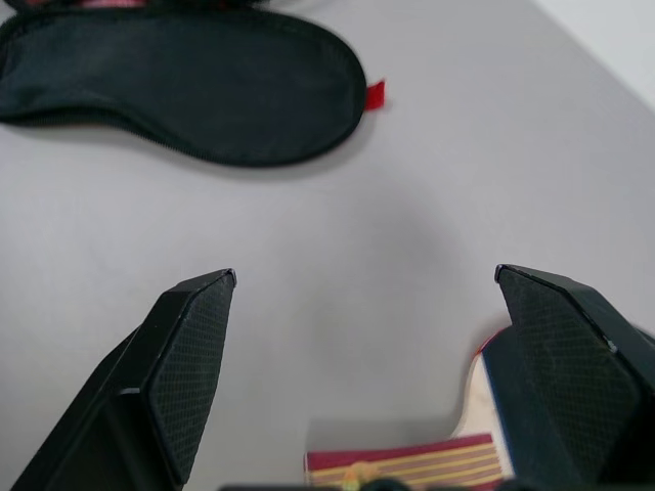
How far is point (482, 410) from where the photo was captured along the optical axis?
220 mm

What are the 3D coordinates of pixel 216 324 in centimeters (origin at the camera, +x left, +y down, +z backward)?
(2.4, 1.8, -9.2)

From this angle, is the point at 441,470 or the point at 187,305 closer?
the point at 187,305

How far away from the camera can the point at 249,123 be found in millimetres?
287

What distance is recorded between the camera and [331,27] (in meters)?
0.365

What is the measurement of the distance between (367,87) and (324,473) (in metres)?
0.273

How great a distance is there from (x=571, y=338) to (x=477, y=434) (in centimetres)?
16.1

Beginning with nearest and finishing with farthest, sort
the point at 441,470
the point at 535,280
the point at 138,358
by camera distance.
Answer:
the point at 138,358
the point at 535,280
the point at 441,470

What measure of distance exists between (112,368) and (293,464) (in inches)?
6.18

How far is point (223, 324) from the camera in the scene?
3.89 inches

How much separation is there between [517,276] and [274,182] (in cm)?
20.5

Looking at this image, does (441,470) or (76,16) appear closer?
(441,470)

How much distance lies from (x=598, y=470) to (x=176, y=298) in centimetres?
8.1

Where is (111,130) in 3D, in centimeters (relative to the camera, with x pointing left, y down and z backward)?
(14.6, -7.9, -27.7)

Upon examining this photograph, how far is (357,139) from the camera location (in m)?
0.309

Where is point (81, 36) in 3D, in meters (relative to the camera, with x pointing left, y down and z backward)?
(0.181, -0.158, -0.300)

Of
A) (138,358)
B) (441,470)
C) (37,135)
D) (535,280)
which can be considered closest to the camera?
(138,358)

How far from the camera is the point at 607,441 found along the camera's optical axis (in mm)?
65

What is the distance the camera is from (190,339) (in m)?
0.075

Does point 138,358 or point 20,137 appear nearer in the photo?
point 138,358

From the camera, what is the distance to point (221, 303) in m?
0.097

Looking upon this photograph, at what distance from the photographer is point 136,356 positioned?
6.5 centimetres
